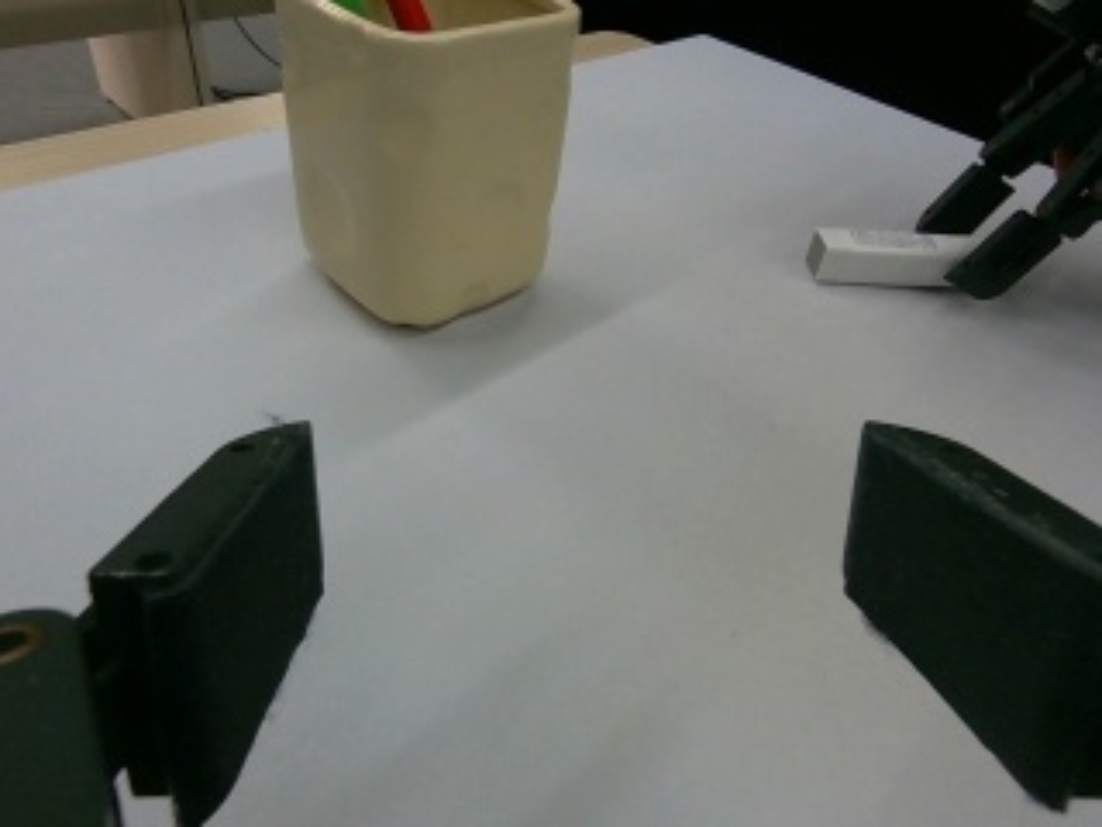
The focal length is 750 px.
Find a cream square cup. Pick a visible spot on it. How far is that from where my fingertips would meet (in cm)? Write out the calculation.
Where the fingertips would meet: pixel (586, 463), depth ~ 11.4 cm
Cream square cup: pixel (425, 111), depth ~ 22.6 cm
Ahead = object depth - fingertip depth = 22.6 - 11.4 = 11.2 cm
Right of the fingertips ~ -3.9 cm
Down from the fingertips ~ -9.9 cm
Straight-line distance = sqrt(ahead**2 + right**2 + down**2) = sqrt(11.2**2 + (-3.9)**2 + (-9.9)**2) = 15.4 cm
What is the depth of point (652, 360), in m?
0.30
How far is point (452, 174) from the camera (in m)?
0.24
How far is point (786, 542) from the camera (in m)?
0.24
